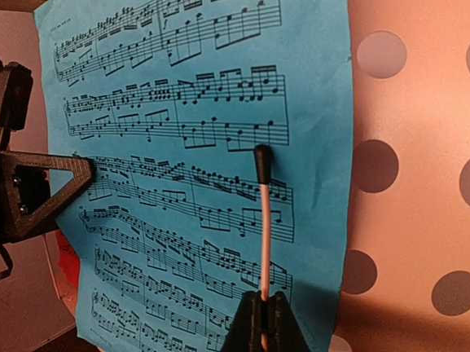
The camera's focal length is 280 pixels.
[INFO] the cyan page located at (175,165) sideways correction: Left 0.04 metres
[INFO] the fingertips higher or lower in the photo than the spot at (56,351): Higher
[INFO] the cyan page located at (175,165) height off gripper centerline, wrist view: Up 0.03 metres
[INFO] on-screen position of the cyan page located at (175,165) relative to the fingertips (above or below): Above
